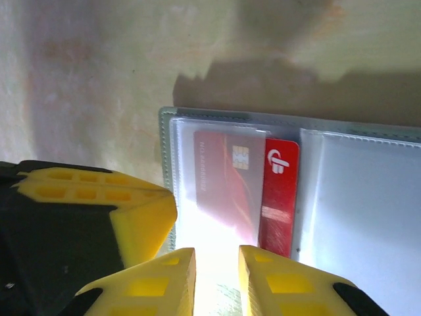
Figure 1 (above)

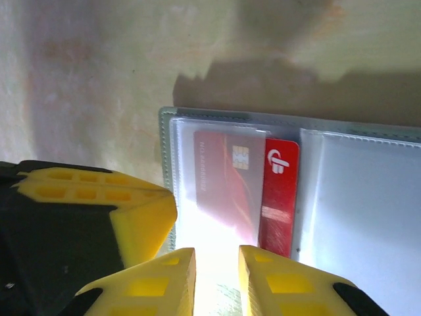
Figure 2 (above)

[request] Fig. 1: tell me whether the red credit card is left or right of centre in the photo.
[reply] right
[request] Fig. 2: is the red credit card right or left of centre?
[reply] right
